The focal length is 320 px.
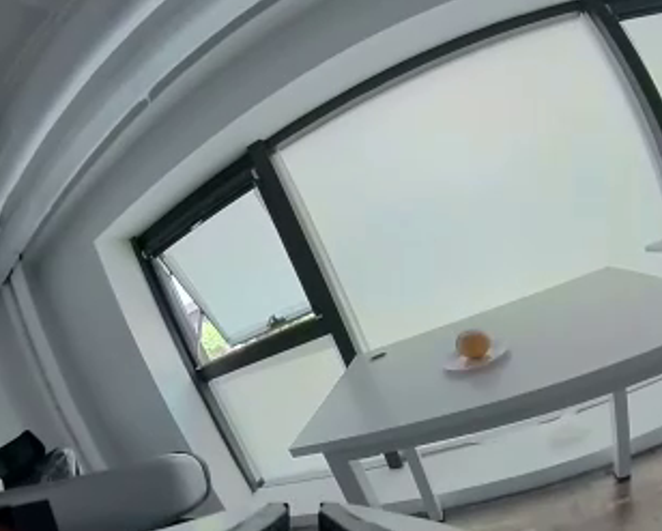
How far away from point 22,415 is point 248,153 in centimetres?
201.2

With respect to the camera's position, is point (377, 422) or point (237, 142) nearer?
point (377, 422)

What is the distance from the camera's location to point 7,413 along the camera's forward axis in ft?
4.10

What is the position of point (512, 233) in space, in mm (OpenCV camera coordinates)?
(751, -154, 1299)

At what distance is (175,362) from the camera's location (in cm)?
156.3

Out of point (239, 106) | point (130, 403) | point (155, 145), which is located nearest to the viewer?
point (239, 106)

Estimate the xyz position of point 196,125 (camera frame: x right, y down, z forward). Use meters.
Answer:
(-0.528, -0.585, 1.253)

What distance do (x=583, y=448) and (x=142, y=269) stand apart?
88.94 inches

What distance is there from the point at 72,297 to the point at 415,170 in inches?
75.16

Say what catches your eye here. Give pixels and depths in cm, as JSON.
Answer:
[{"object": "table", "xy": [587, 338], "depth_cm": 51.9}, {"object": "plate", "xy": [456, 362], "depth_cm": 68.0}]

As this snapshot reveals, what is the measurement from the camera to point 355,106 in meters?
1.43

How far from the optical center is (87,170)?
4.195 ft

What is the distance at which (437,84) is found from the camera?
1344 mm

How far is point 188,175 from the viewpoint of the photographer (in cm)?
140.3

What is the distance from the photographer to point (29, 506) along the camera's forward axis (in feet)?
0.18

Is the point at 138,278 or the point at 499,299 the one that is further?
the point at 138,278

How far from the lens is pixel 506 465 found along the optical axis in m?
1.09

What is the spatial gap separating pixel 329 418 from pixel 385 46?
4.200ft
